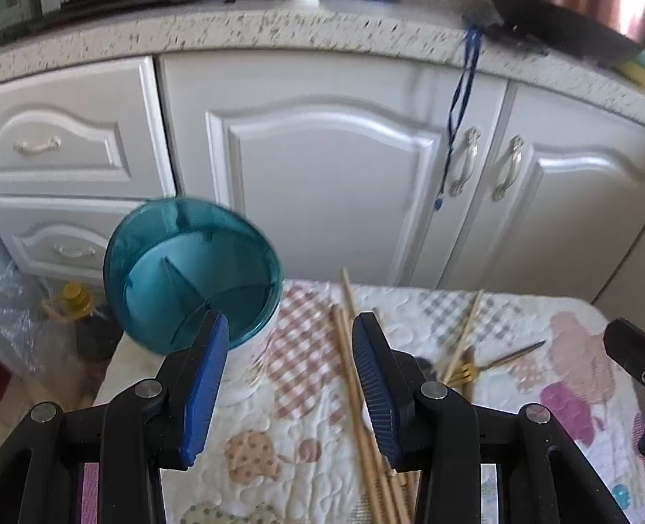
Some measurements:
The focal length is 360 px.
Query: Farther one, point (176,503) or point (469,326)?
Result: Point (469,326)
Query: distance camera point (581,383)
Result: 313 millimeters
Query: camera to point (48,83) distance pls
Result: 341 millimeters
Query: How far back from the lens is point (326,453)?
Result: 267 millimeters
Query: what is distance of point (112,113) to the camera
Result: 384 millimeters
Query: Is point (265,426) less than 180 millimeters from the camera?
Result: Nope
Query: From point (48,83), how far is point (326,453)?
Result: 550 millimeters
